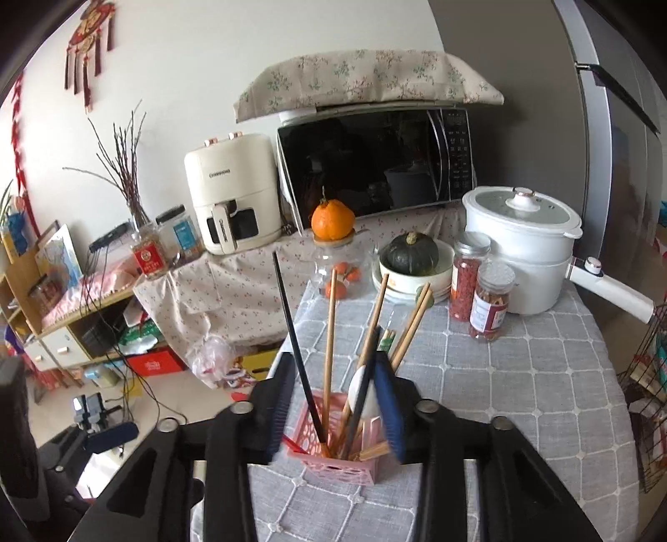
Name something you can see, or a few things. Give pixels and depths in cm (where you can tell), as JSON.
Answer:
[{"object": "standing chopsticks", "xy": [329, 346]}, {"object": "black stick", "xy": [298, 355]}, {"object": "white spoon", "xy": [354, 388]}, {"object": "grey-clothed bench", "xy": [520, 395], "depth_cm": 26.5}, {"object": "pink holder", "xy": [333, 463], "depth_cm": 17.9}]

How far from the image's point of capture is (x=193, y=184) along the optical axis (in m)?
0.52

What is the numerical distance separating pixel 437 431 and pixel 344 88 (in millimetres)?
542

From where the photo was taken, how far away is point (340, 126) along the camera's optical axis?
442 mm

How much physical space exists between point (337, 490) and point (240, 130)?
0.91 m

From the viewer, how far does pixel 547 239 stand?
0.892 feet

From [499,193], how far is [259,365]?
0.75 meters

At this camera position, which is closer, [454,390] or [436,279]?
[454,390]

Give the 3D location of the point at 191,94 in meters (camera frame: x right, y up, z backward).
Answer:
(-0.471, 0.651, -0.548)

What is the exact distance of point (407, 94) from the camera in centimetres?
39.7

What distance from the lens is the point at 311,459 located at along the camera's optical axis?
0.18m

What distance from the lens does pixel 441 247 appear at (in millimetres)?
475

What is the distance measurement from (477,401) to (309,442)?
0.22m

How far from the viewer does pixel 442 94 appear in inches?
15.44

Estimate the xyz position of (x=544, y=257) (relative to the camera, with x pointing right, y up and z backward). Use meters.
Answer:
(0.315, 0.055, -0.290)

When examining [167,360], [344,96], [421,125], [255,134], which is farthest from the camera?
[167,360]

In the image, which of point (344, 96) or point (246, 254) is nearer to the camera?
point (344, 96)

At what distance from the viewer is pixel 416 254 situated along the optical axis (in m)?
0.43
